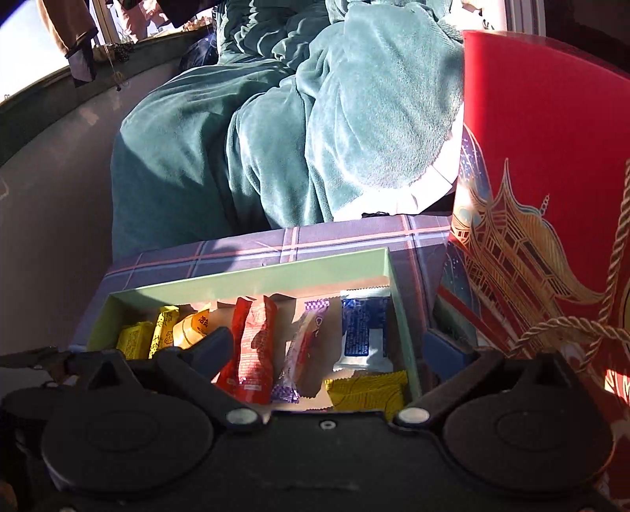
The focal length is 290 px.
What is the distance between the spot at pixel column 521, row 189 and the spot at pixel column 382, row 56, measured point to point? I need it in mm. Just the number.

212

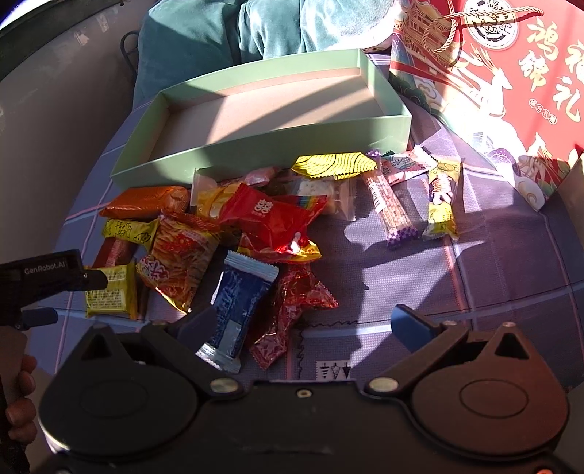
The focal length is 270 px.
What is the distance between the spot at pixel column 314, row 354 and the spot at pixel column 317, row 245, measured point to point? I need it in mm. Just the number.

102

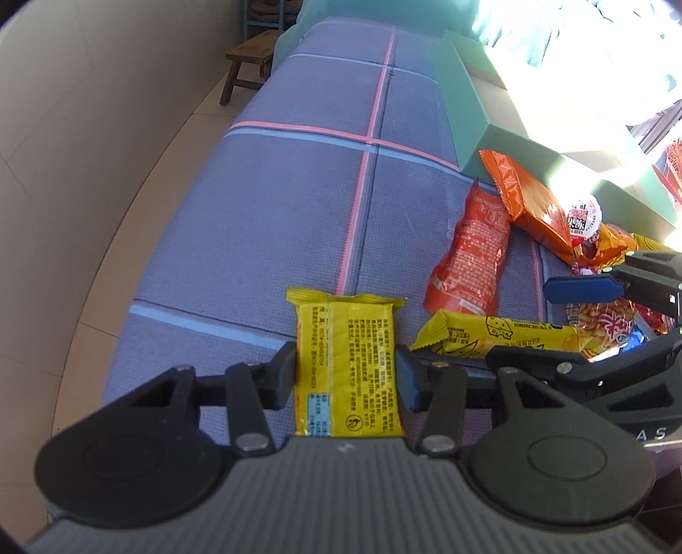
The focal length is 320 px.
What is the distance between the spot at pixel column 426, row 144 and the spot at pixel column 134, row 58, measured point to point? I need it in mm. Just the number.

816

